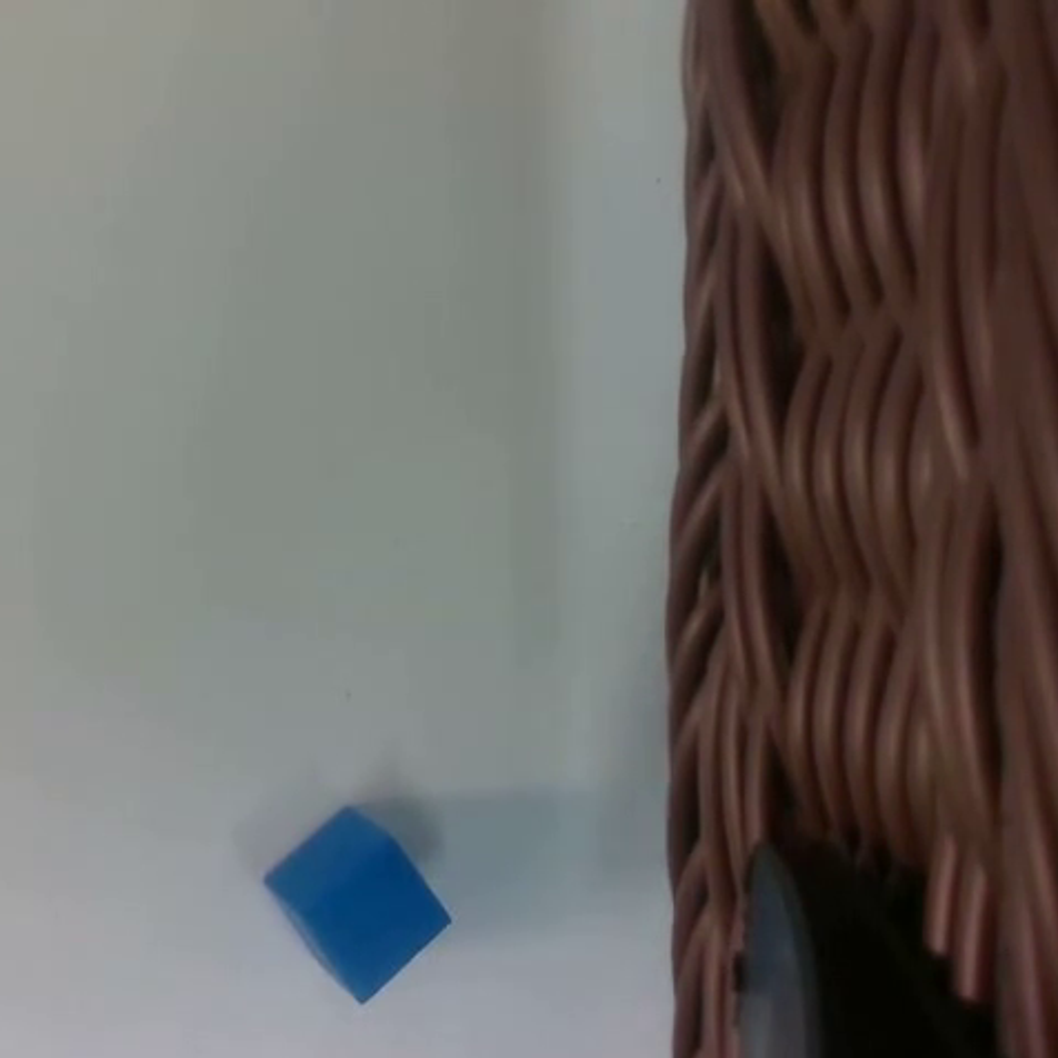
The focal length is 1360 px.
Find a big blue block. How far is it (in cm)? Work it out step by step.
Location: (356, 899)
Endpoints: (304, 840), (408, 959)
Apparent span = sqrt((408 - 304)**2 + (959 - 840)**2) = 158 px
Actual span ~ 3.9 cm
Depth = focal length * actual span / apparent span = 1360 * 3.9 / 158 = 33.6 cm
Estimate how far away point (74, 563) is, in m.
0.320
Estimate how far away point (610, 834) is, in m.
0.382
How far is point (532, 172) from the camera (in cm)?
36.0
